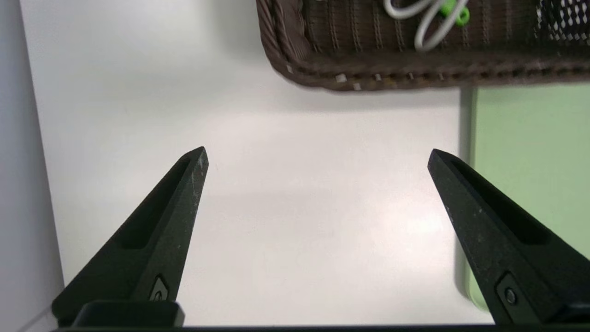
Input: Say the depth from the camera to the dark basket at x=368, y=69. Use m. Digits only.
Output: 0.200
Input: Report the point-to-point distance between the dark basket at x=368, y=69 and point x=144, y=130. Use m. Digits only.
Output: 0.219
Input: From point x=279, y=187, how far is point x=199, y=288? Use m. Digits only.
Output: 0.138
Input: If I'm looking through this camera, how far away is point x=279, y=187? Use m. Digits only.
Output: 0.305
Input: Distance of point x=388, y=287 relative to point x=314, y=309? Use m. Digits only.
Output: 0.084
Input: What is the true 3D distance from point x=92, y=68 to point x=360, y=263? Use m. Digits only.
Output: 0.333
